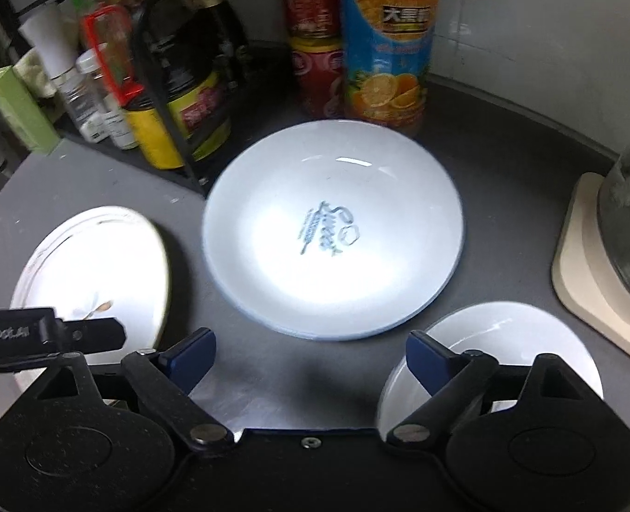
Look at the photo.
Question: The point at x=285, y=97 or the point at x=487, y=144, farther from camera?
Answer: the point at x=285, y=97

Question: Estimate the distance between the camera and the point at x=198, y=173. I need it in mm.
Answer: 285mm

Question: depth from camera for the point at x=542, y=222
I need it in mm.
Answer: 275mm

